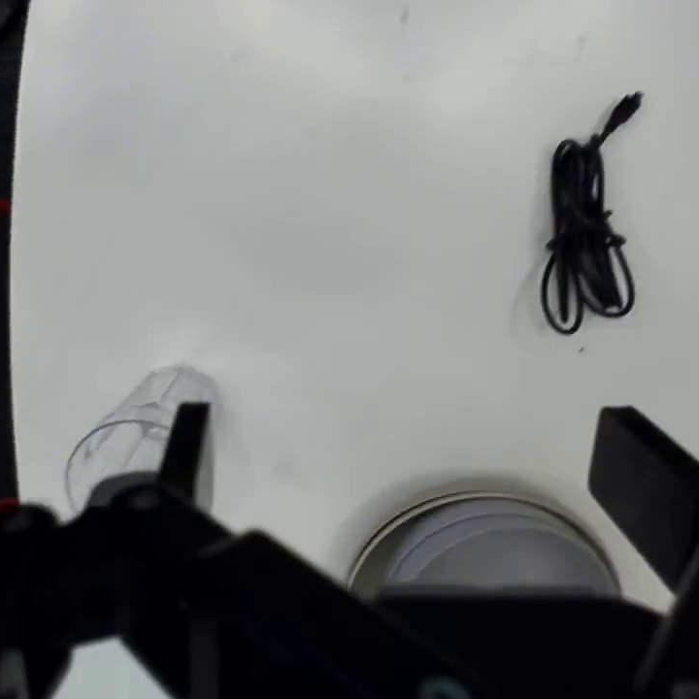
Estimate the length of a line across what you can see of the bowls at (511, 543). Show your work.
Real span ≈ 18.2 cm
Endpoints: (366, 542), (598, 545)
Span in pixels = √((598 − 366)² + (545 − 542)²) = 232 px
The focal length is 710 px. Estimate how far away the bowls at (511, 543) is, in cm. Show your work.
Distance = focal length × real span / span in pixels = 710 × 18.2 / 232 = 55.7 cm
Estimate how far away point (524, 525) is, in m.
0.510
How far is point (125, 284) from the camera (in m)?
0.571
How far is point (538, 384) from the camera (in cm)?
56.9
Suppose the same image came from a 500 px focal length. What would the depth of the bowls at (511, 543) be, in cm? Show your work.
Distance = focal length × real span / span in pixels = 500 × 18.2 / 232 = 39.2 cm
